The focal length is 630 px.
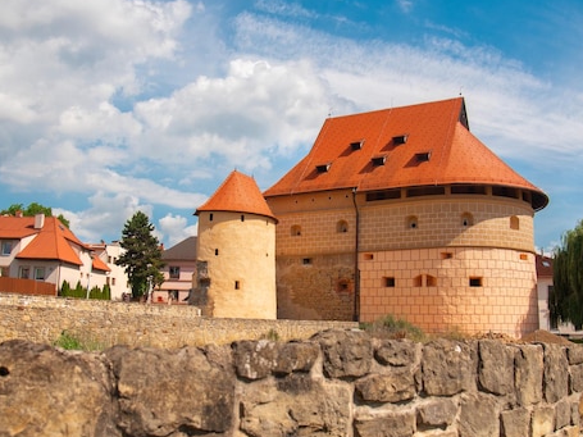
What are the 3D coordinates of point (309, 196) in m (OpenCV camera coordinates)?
(1.07, -1.30, 37.69)

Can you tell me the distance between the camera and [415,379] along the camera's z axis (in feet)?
12.2

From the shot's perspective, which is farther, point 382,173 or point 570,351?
point 382,173

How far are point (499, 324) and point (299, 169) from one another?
1532 centimetres

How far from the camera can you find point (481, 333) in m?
31.3

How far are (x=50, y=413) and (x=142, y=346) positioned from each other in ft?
1.61

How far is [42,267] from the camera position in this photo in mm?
45948

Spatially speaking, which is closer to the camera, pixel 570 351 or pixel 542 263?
pixel 570 351

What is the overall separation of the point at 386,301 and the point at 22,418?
32387mm

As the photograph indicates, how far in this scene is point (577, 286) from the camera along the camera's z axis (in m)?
30.8

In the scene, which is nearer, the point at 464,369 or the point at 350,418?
the point at 350,418

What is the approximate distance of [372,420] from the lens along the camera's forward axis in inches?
136

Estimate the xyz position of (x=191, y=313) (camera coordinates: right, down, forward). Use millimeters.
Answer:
(-4750, 4506, 29887)

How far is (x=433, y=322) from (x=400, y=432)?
98.5 ft

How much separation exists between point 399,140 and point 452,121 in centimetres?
322

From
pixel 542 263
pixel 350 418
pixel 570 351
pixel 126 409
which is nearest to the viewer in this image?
pixel 126 409

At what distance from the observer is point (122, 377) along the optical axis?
8.67 feet

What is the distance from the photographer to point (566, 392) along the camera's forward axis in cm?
516

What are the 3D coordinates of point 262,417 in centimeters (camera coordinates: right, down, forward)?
(-14, 97, 306)

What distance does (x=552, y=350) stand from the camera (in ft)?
16.5

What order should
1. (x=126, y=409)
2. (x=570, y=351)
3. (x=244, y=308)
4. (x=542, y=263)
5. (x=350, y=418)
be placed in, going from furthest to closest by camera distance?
(x=542, y=263) → (x=244, y=308) → (x=570, y=351) → (x=350, y=418) → (x=126, y=409)

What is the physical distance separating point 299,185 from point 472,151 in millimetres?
10280

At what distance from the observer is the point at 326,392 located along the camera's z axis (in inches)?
131
